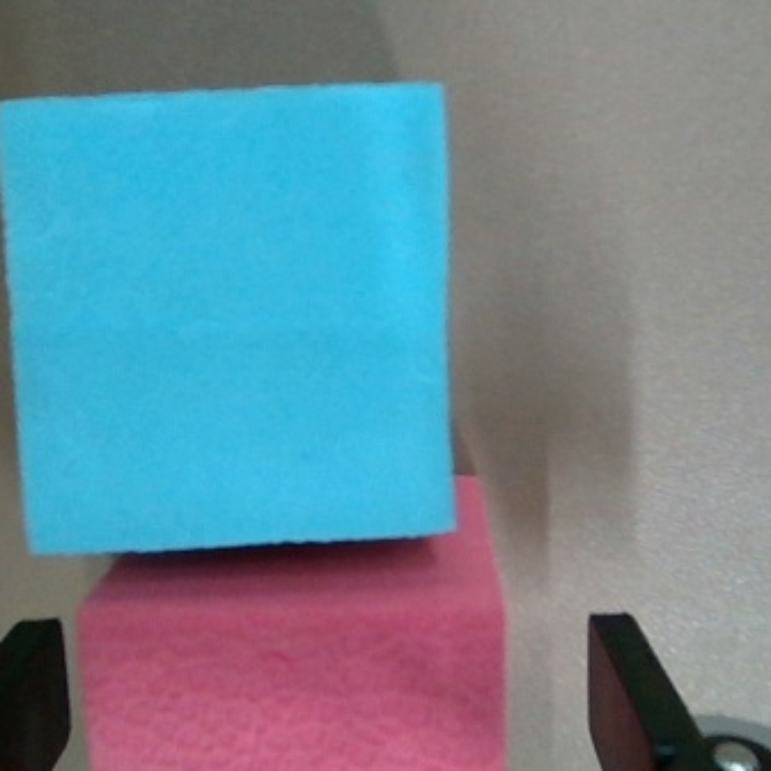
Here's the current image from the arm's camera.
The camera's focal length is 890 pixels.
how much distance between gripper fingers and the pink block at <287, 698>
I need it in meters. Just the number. 0.05
